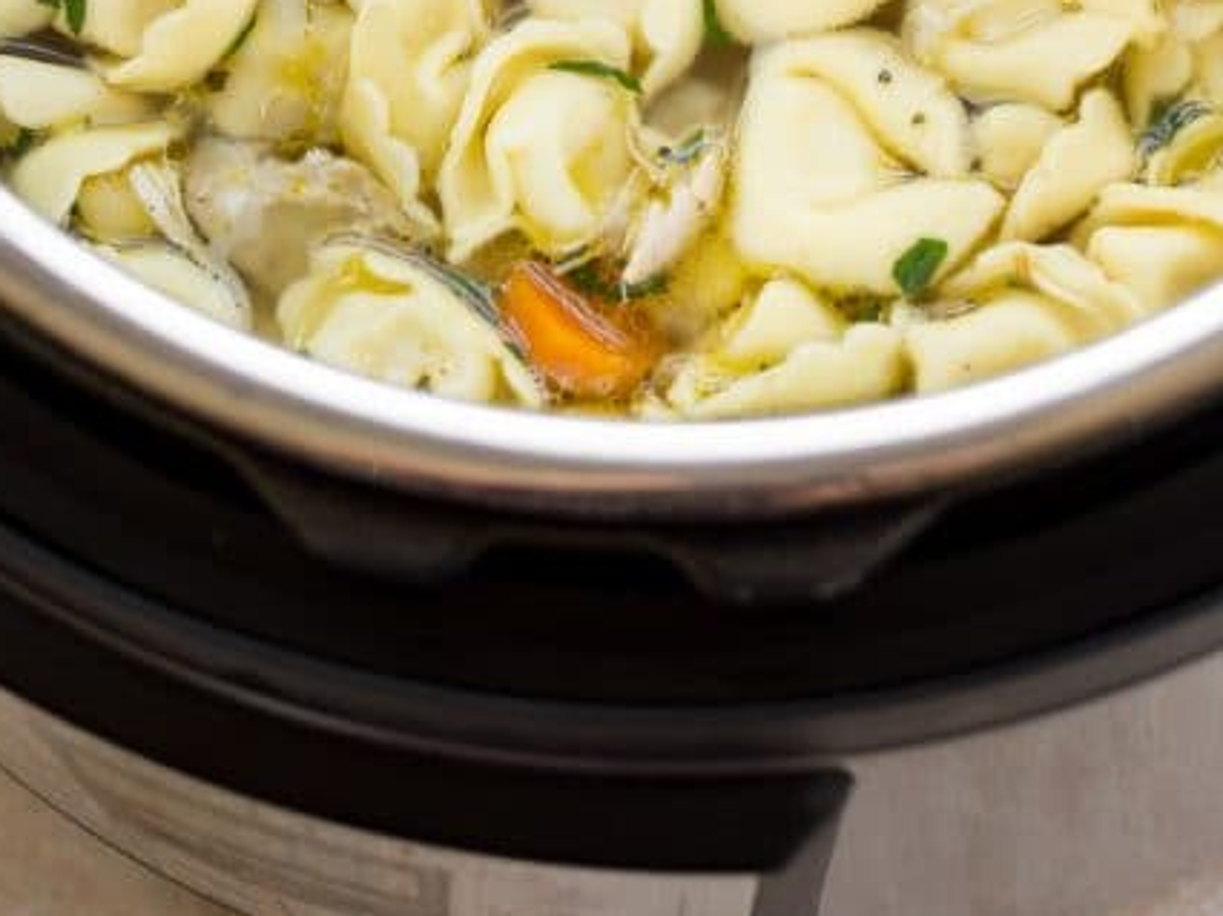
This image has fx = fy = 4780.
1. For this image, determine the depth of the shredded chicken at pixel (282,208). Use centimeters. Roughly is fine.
The depth is 56 cm.
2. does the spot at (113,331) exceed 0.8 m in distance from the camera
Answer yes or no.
no
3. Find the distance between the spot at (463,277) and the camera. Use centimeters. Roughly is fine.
About 56 cm from the camera.
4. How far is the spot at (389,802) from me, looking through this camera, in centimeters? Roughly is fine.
Close to 50 cm.
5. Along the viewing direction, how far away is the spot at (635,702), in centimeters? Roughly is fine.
The spot at (635,702) sits about 48 cm away.
